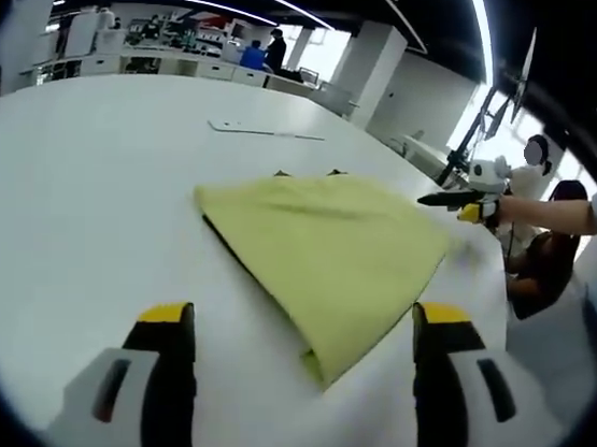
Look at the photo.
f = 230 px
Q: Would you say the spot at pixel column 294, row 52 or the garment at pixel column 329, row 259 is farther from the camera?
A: spot at pixel column 294, row 52
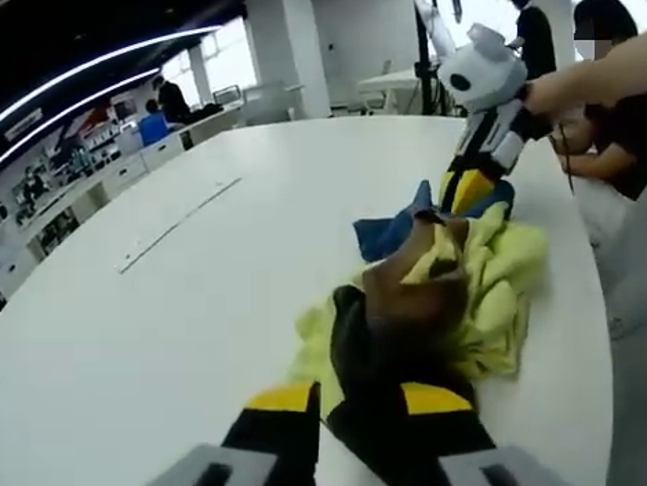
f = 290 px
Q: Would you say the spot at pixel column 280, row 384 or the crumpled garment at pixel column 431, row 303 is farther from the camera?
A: spot at pixel column 280, row 384
